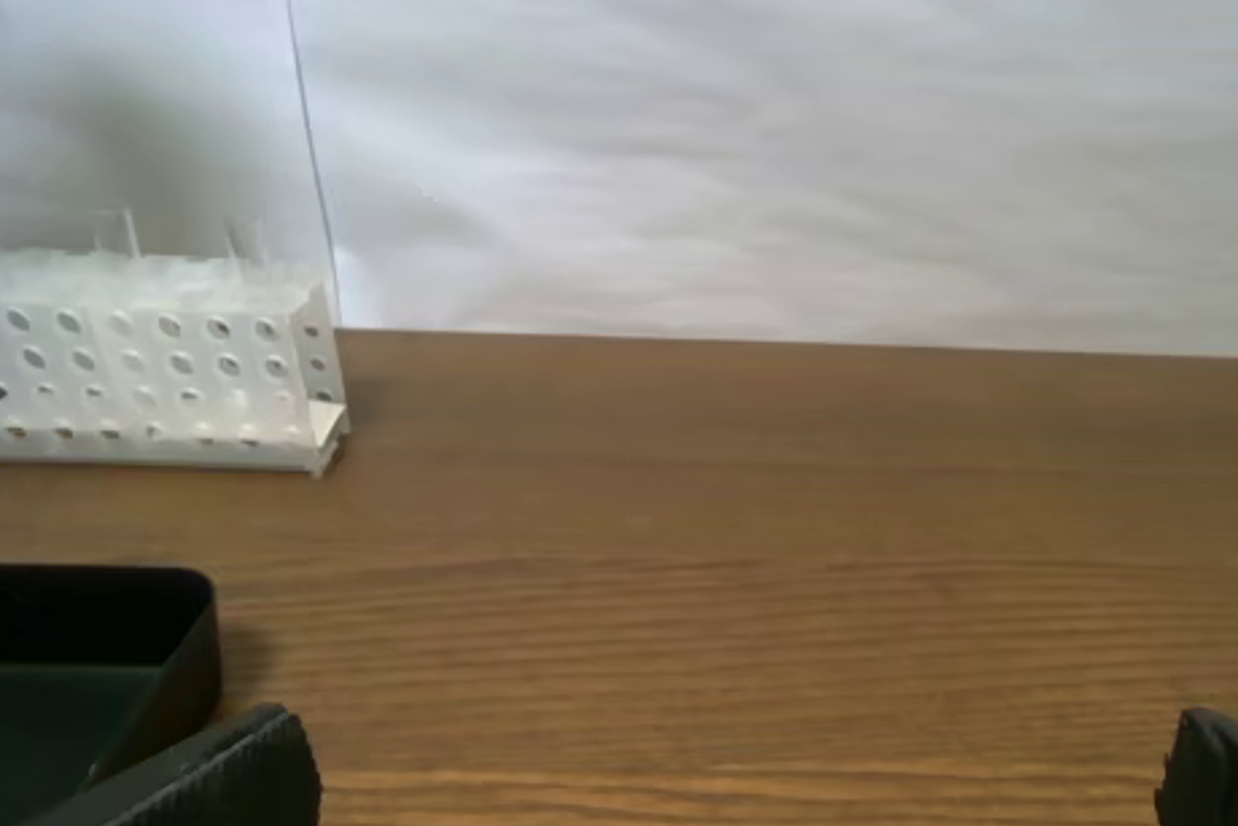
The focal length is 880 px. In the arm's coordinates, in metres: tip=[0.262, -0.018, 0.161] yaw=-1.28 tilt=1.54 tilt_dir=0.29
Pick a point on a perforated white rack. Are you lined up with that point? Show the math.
Perforated white rack: pixel (122, 378)
Going straight down, the gripper lands: below the picture
Gap right in the picture ~ -0.297 m
Gap up in the picture ~ 0.320 m
Picture right, in the arm's axes = (cos(yaw), sin(yaw)) = (cos(-1.28), sin(-1.28)) = (0.287, -0.958)
Picture up, in the arm's axes = (-sin(yaw), cos(yaw)) = (0.958, 0.287)
Move = gap right * picture right + gap up * picture up = -0.297 * (0.287, -0.958) + 0.320 * (0.958, 0.287) = (0.221, 0.376) m
Goal = tip + move = (0.262, -0.018) + (0.221, 0.376) = (0.483, 0.358) m
Distance to move = sqrt(0.221**2 + 0.376**2) = 0.436 m
Lined up (within 0.02 m)? 0.436 >= 0.02, so no
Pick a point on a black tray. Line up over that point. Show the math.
Black tray: pixel (28, 673)
Going straight down, the gripper lands: below the picture
Gap right in the picture ~ -0.257 m
Gap up in the picture ~ 0.173 m
Picture right, in the arm's axes = (cos(yaw), sin(yaw)) = (cos(-1.28), sin(-1.28)) = (0.287, -0.958)
Picture up, in the arm's axes = (-sin(yaw), cos(yaw)) = (0.958, 0.287)
Move = gap right * picture right + gap up * picture up = -0.257 * (0.287, -0.958) + 0.173 * (0.958, 0.287) = (0.092, 0.296) m
Goal = tip + move = (0.262, -0.018) + (0.092, 0.296) = (0.354, 0.278) m
Distance to move = sqrt(0.092**2 + 0.296**2) = 0.310 m
Lined up before the move (within 0.02 m)? 0.310 >= 0.02, so no
